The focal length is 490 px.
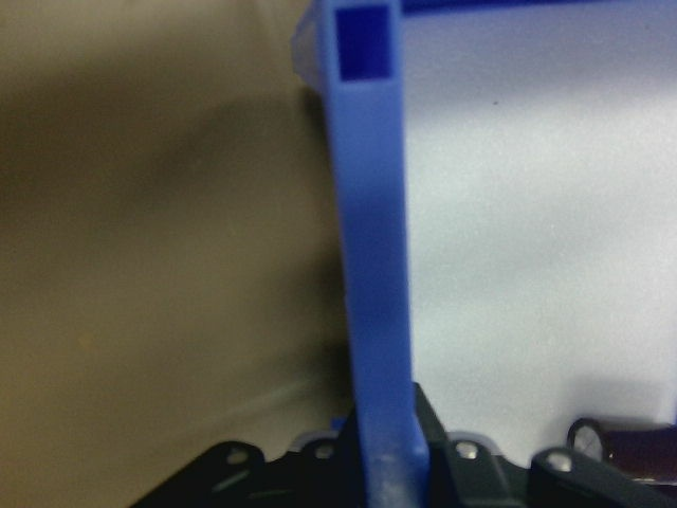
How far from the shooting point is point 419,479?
0.112 meters

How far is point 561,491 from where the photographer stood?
0.097m

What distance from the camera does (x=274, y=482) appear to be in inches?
4.00

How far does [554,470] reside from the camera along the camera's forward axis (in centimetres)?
10.2

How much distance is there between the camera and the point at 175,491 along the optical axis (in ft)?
0.323

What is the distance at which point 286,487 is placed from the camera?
0.100m

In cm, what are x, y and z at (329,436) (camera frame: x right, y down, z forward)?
(-0.3, 4.6, 12.2)

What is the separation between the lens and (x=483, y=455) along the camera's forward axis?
4.42 inches

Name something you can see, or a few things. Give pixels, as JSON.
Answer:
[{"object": "blue wall", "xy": [369, 264]}]

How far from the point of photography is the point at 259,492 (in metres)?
0.098
